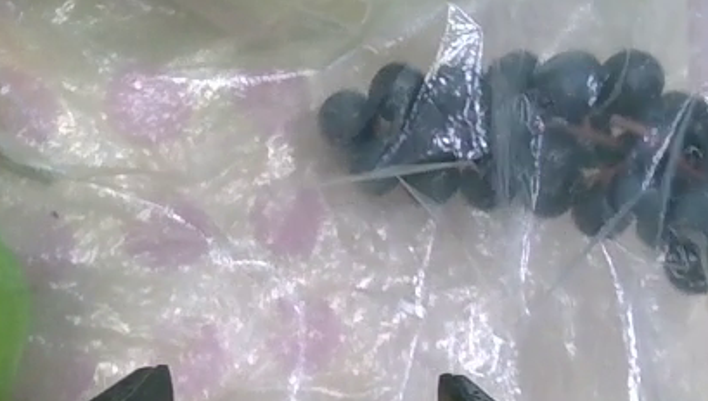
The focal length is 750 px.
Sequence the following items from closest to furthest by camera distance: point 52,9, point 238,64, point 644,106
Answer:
point 644,106
point 52,9
point 238,64

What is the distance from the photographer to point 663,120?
0.680 feet

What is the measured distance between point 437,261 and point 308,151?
0.062 m

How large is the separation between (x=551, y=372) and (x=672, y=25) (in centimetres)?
13.8

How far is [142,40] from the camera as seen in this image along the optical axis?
239mm

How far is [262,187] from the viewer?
250 millimetres

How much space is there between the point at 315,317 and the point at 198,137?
71 millimetres

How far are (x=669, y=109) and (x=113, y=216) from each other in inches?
6.47

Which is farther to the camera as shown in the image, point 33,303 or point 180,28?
point 180,28

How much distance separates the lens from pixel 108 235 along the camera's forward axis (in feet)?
0.749

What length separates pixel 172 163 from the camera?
23.9 centimetres

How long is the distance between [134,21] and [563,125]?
0.135 m

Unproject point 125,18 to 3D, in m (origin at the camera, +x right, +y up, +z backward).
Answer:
(-0.072, 0.057, -0.237)

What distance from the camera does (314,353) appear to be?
0.249 meters

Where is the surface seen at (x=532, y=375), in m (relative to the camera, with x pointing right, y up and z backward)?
(0.069, -0.068, -0.285)

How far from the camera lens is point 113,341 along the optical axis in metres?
0.226

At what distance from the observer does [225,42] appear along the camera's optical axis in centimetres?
25.0

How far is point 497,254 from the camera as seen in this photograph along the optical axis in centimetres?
28.1

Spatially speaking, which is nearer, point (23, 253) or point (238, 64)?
point (23, 253)

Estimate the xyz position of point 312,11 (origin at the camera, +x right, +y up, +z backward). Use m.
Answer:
(-0.014, 0.065, -0.264)

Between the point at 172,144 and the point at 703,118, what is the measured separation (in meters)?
0.157

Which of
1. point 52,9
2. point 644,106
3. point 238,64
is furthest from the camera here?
point 238,64
